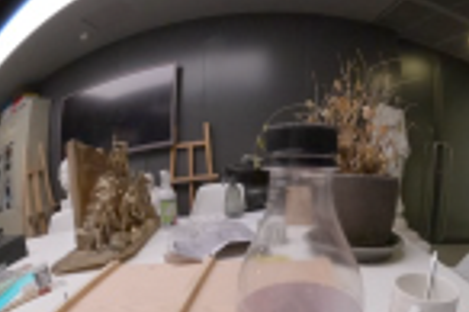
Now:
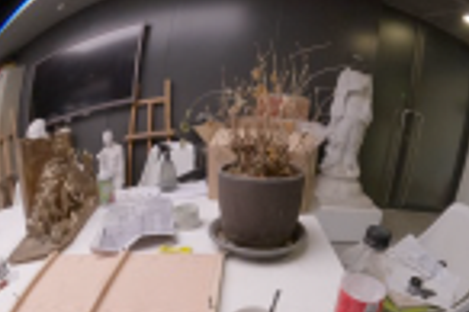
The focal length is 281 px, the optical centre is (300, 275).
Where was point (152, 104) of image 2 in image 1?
[193, 147]
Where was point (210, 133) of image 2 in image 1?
hidden
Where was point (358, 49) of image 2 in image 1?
[383, 87]
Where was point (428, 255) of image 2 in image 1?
out of view
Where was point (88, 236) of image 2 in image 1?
[156, 249]
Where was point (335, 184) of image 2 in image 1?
hidden
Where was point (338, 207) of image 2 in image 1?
hidden
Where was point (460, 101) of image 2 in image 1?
out of view
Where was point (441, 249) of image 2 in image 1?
out of view
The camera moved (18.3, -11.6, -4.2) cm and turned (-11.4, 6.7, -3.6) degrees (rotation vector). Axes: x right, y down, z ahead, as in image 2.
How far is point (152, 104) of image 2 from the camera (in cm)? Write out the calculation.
In image 1: (193, 147)
Lens distortion: too large to triangulate
Depth ~ 193.1 cm
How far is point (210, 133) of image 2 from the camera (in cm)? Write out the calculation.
In image 1: hidden, so can't triangulate
Depth ~ 90.7 cm
